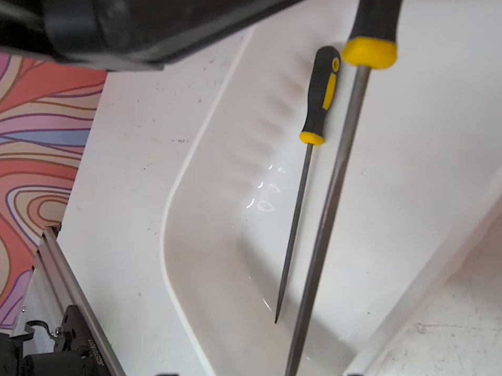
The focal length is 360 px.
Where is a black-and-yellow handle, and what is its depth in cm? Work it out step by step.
Position in the image: (326, 60)
Edges: (309, 143), (330, 46)
Size in pixels = √((330 - 309)² + (143 - 46)²) = 99 px
Actual size ≈ 6.4 cm
Distance from the camera = focal length · actual size / size in pixels = 360 · 6.4 / 99 = 23.3 cm
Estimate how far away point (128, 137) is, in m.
0.47
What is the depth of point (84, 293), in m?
0.47
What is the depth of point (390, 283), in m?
0.20
